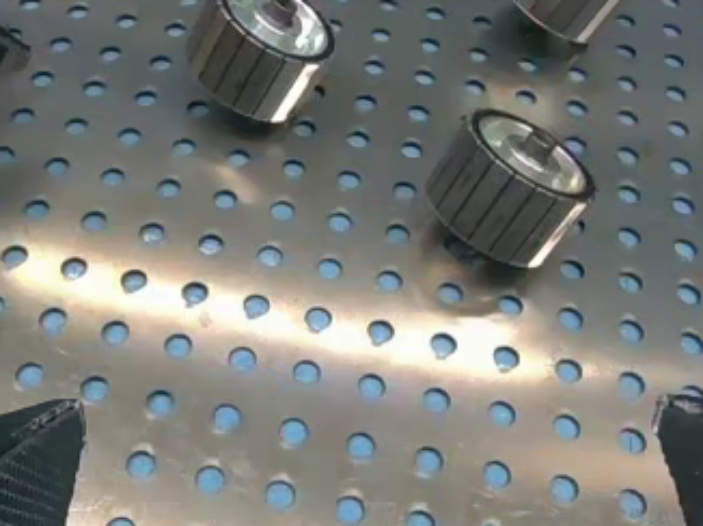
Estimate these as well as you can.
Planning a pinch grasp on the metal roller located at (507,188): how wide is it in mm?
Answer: 34 mm
